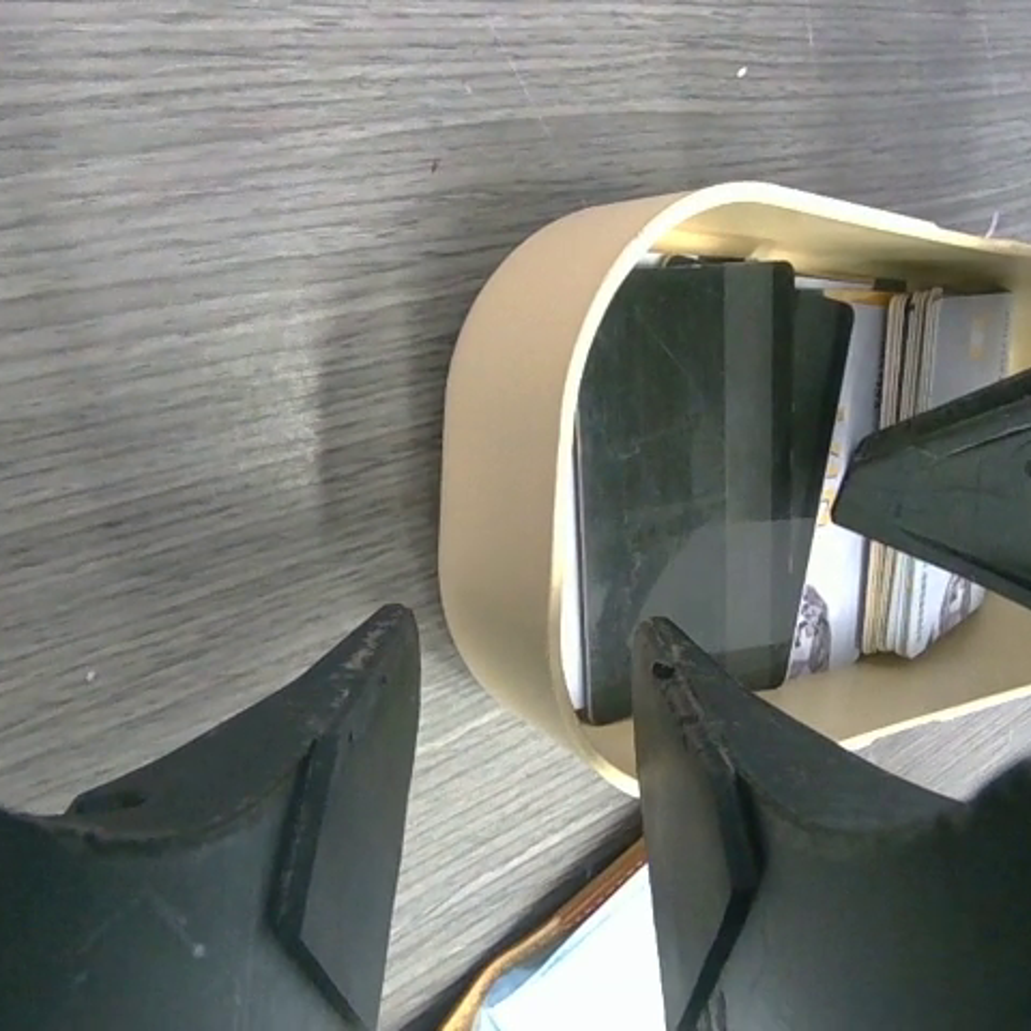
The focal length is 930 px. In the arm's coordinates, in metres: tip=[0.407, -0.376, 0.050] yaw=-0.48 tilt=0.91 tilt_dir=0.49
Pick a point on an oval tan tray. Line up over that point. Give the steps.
Oval tan tray: pixel (1008, 656)
Going straight down, the gripper lands at: (521, 632)
Error right in the picture ≈ 0.142 m
Error up in the picture ≈ -0.029 m
Picture right, in the arm's axes = (cos(yaw), sin(yaw)) = (cos(-0.48), sin(-0.48)) = (0.887, -0.462)
Picture up, in the arm's axes = (-sin(yaw), cos(yaw)) = (0.462, 0.887)
Move = error right × picture right + error up × picture up = 0.142 × (0.887, -0.462) + (-0.029) × (0.462, 0.887) = (0.113, -0.091) m
Goal = tip + move = (0.407, -0.376) + (0.113, -0.091) = (0.520, -0.467) m
Distance to move = √(0.113² + (-0.091)²) = 0.145 m
Lined up before the move (within 0.02 m)? 0.145 ≥ 0.02, so no
